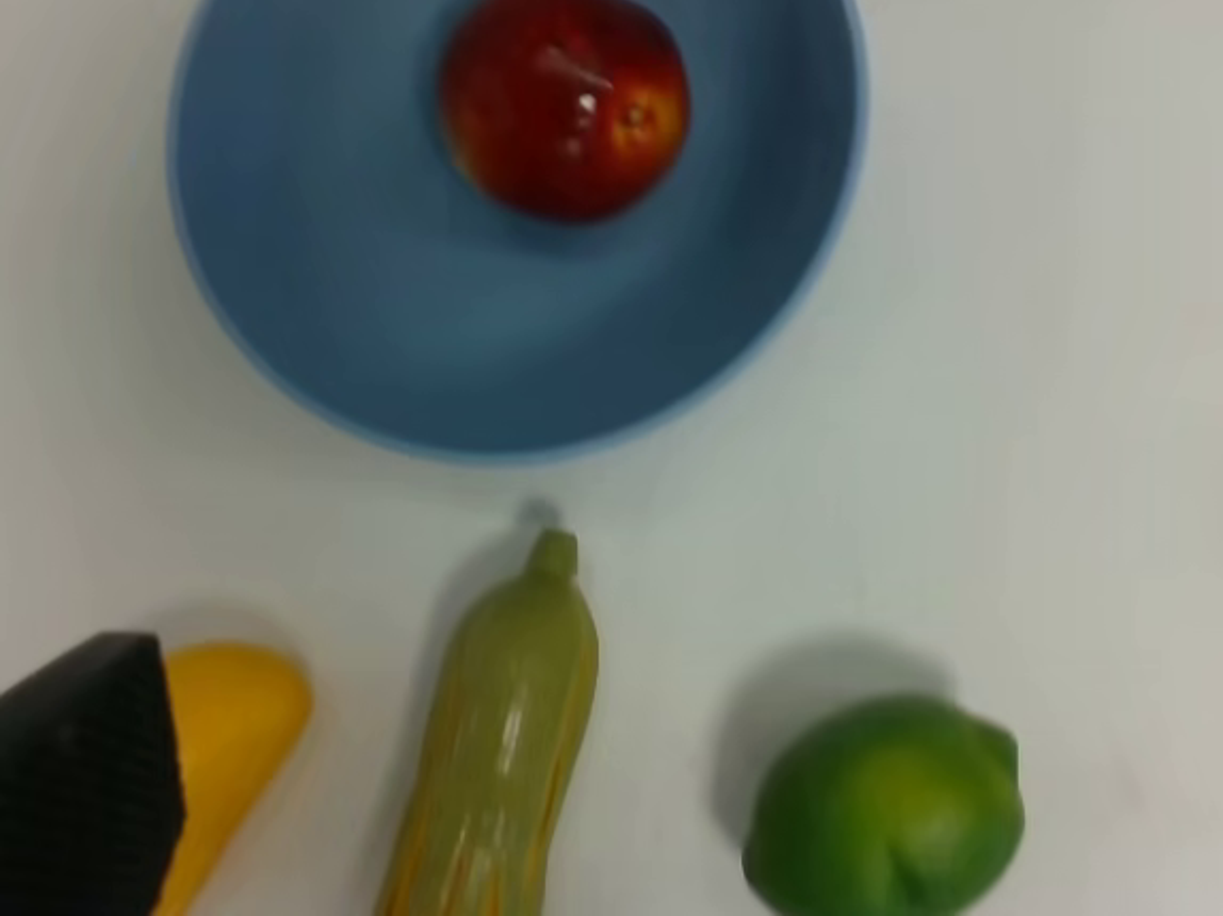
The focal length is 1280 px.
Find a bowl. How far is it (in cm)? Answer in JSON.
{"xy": [448, 324], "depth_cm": 43.1}
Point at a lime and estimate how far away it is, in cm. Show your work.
Position in the image: (887, 814)
Opposite edges: (757, 806), (1021, 806)
Apparent size = 1021 - 757 = 264 px
Physical size ≈ 7.6 cm
Depth = focal length × physical size / apparent size = 1280 × 7.6 / 264 = 36.8 cm
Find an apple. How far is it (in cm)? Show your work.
Position in the image: (565, 96)
Opposite edges: (445, 53), (680, 147)
Apparent size = √((680 - 445)² + (147 - 53)²) = 253 px
Physical size ≈ 7.6 cm
Depth = focal length × physical size / apparent size = 1280 × 7.6 / 253 = 38.5 cm
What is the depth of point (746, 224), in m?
0.41
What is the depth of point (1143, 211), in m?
0.41
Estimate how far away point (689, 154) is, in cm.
42.6
